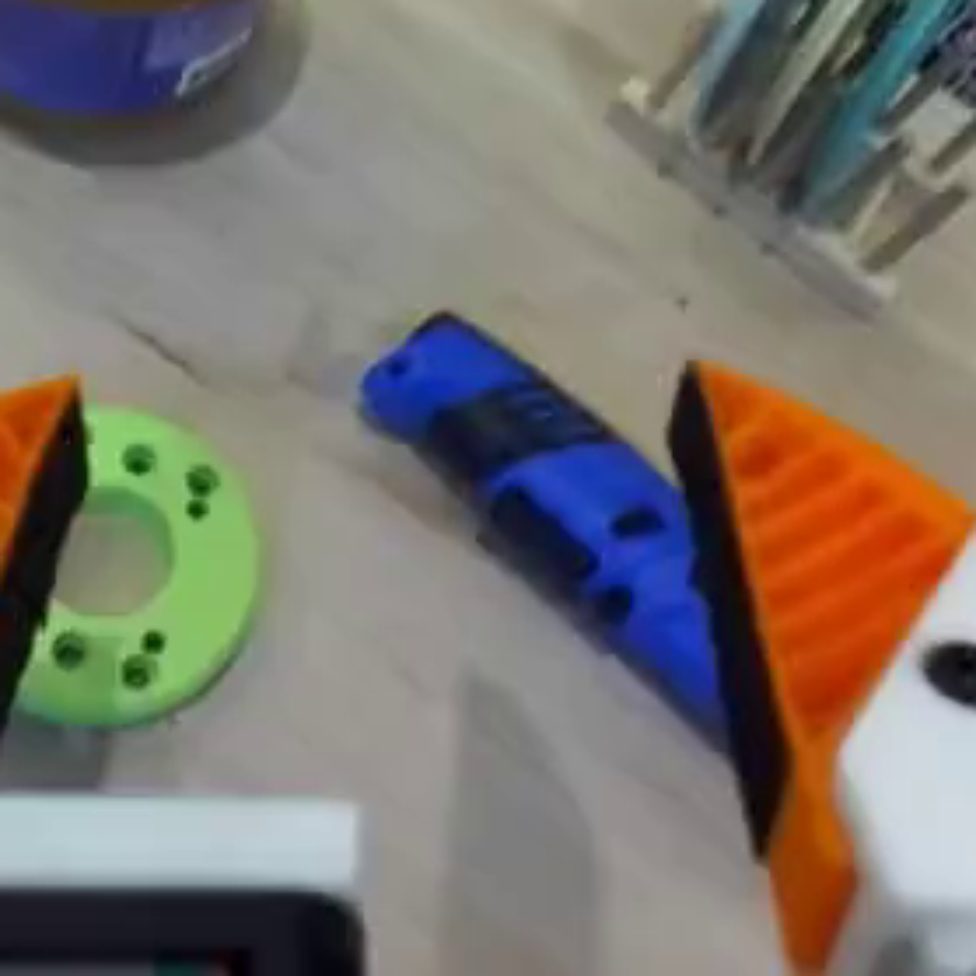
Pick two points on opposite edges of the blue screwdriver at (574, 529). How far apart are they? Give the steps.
Physical size ≈ 4.9 cm
Edges: (533, 576), (640, 456)
Size in pixels = √((640 − 533)² + (576 − 456)²) = 161 px
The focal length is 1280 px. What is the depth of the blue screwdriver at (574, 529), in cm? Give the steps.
Depth = focal length × physical size / size in pixels = 1280 × 4.9 / 161 = 39.0 cm
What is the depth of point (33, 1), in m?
0.356
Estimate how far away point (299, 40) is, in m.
0.481
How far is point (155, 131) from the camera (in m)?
0.445
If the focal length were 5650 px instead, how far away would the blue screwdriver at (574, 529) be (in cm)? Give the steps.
Depth = focal length × physical size / size in pixels = 5650 × 4.9 / 161 = 172.0 cm
